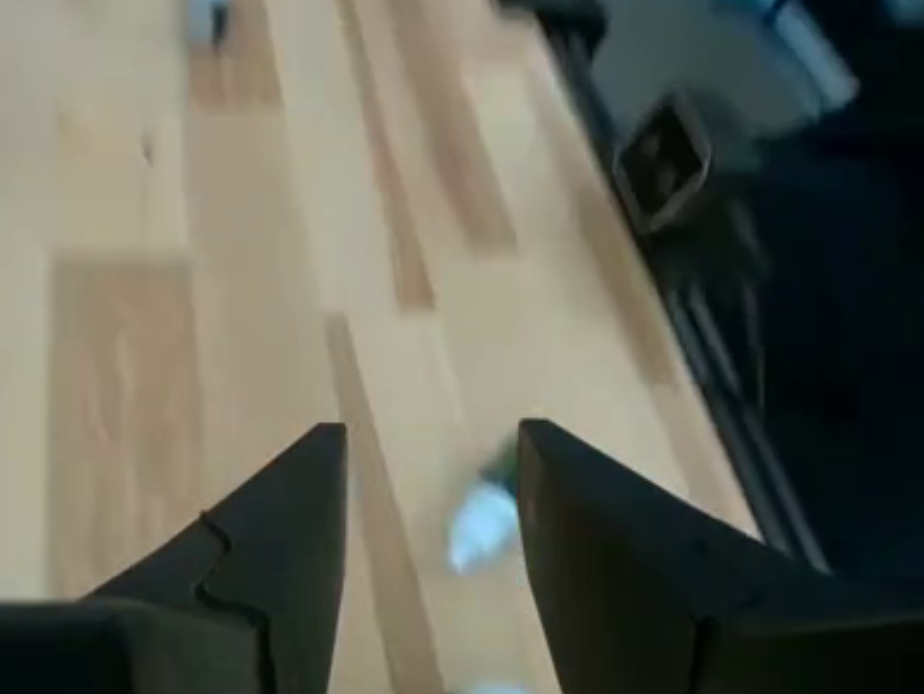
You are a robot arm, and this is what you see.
(1) As viewed from the wrist camera, by how much is the small whitish food coloring bottle located at (481, 527) above or below the gripper's line? Answer in a sentence.
Solution: Shift 8.0 centimeters down to line up.
(2) How far in front of the end effector tip, along its axis, is the small whitish food coloring bottle located at (481, 527)? Tell me briefly.
Solution: 10.0 centimeters from the fingertips.
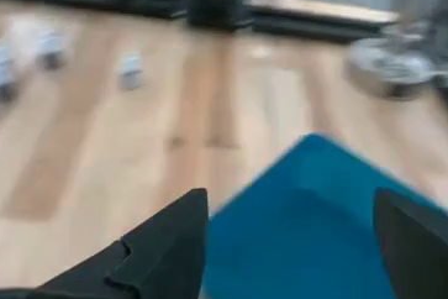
(3) As viewed from the wrist camera, by how much is the tray located at (320, 237) above or below the gripper's line? Answer in a sentence.
Solution: Shift 17.4 centimeters down to line up.
(4) How far in front of the end effector tip, along its axis, is the tray located at (320, 237)? Tell me briefly.
Solution: 23.3 centimeters from the fingertips.
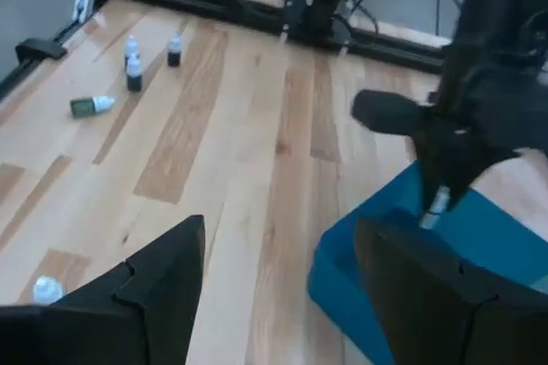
(5) How far in front of the end effector tip, along its axis, is the bottle located at (434, 202)? Tell me briefly.
Solution: 20.8 centimeters from the fingertips.
